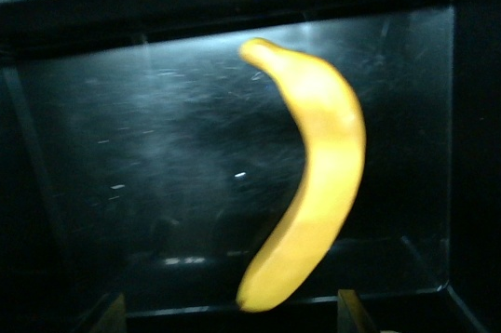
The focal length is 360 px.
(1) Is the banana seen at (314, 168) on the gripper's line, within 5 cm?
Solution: No
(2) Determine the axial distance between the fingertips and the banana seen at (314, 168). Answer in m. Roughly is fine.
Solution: 0.04
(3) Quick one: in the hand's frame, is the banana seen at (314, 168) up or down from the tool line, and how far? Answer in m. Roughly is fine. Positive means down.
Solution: -0.06
